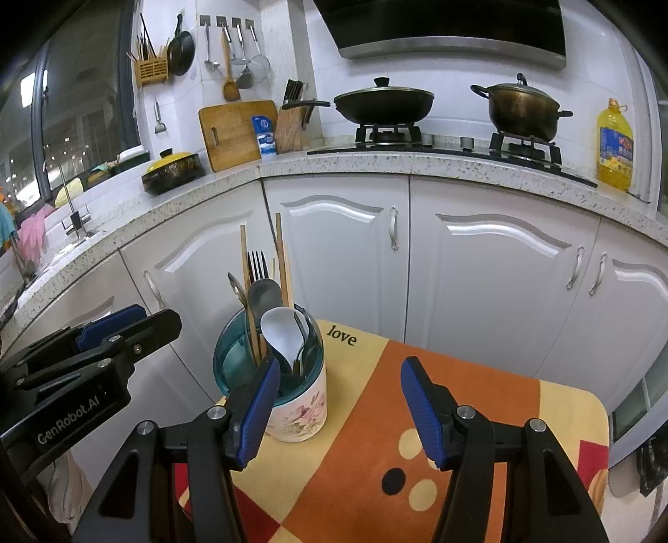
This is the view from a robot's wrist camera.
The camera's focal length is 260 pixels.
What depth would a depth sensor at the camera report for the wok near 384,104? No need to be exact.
0.57 m.
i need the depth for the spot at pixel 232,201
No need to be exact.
0.65 m.
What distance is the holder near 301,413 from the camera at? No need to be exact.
0.24 m.
